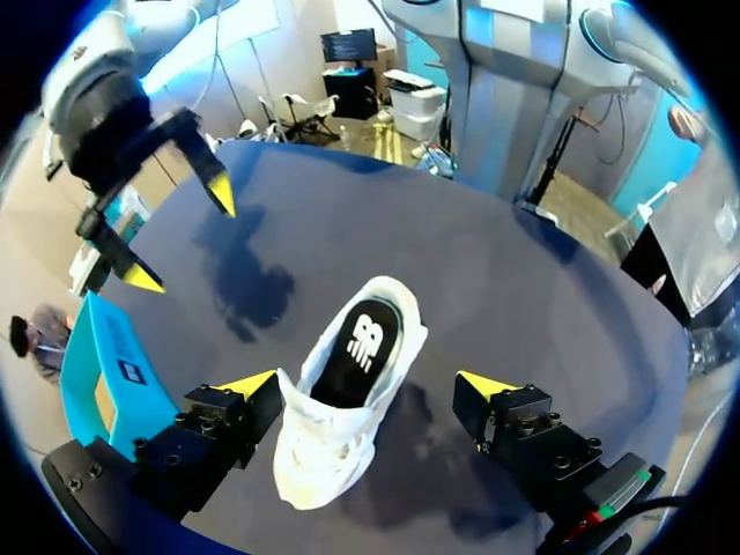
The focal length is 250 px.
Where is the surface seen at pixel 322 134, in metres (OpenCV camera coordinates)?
(-0.436, -1.408, 1.985)

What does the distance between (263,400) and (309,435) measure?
0.123m

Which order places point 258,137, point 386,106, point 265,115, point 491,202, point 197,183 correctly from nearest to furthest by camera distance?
point 491,202, point 197,183, point 258,137, point 265,115, point 386,106

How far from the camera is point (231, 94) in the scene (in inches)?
50.60

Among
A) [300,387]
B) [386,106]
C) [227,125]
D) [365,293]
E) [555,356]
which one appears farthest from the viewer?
[386,106]

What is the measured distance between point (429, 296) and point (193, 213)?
2.013ft

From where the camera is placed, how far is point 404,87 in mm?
1455

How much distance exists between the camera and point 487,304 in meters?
0.320

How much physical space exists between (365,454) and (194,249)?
51.9 cm

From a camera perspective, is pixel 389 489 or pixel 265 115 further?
pixel 265 115

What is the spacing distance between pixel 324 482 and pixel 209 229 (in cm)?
53.6

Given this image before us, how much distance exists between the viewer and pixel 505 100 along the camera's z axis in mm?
417

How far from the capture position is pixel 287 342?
0.327 m

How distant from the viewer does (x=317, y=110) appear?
1.577 metres

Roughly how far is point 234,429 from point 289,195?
19.29 inches

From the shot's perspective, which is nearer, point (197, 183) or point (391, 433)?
point (391, 433)

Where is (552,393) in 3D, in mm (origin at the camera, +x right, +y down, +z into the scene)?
(257, 154, 244)

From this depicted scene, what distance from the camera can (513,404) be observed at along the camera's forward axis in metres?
0.063

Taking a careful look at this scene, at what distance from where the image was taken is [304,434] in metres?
0.184

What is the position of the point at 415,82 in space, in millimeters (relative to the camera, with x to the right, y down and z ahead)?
(366, -1542, 1386)

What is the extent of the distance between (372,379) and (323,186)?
1.285ft

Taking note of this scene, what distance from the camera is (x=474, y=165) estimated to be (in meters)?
0.679

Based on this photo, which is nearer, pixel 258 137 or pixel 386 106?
pixel 258 137
